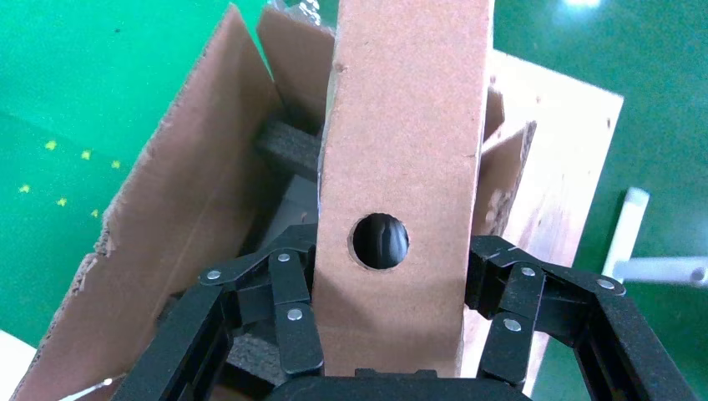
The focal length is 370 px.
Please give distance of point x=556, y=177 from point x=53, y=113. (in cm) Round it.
76 cm
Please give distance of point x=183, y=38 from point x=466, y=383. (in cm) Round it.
63 cm
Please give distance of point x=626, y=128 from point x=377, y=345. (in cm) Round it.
61 cm
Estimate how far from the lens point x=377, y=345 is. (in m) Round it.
0.12 m
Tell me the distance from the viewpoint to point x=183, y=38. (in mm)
548 mm
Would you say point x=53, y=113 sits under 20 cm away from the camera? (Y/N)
N
